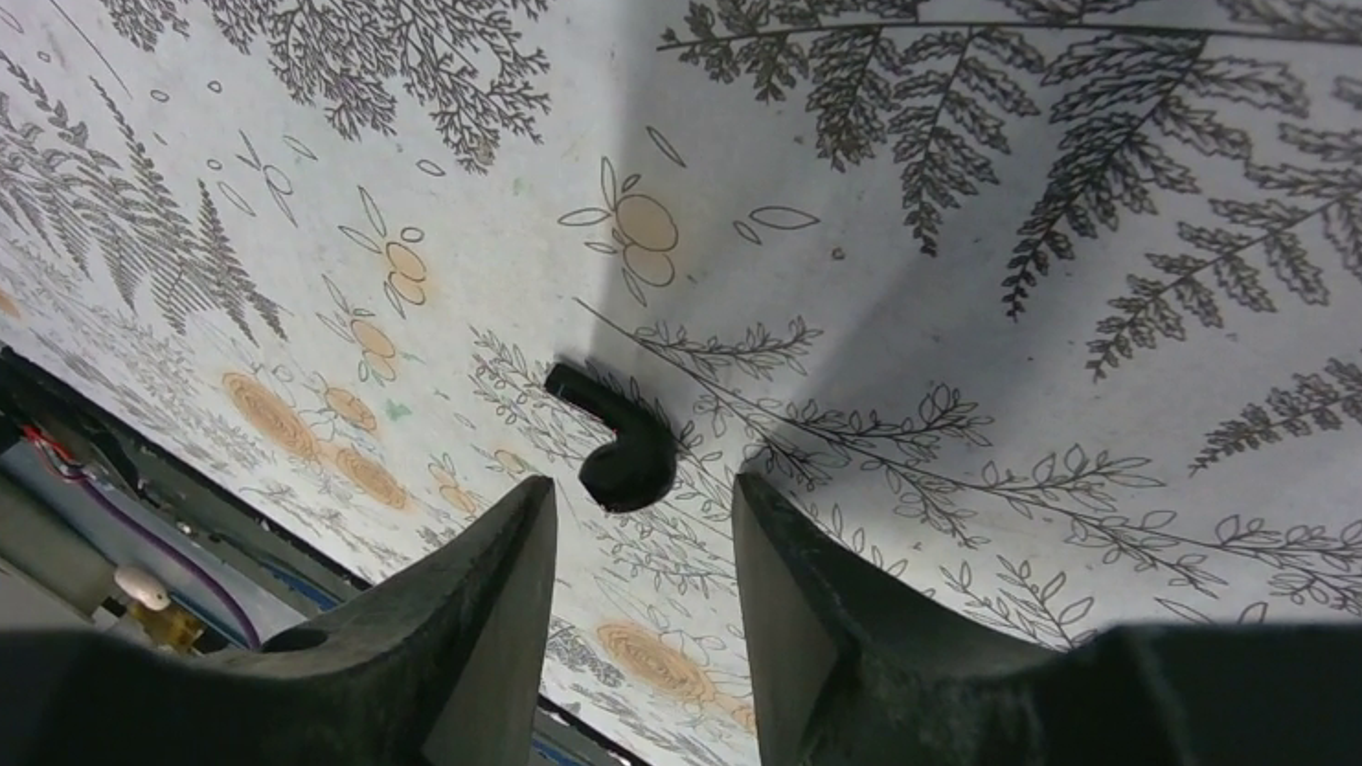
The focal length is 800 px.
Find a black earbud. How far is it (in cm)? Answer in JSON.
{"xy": [627, 471], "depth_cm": 14.7}
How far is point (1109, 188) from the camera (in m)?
0.080
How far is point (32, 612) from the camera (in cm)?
82.4
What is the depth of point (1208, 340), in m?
0.086
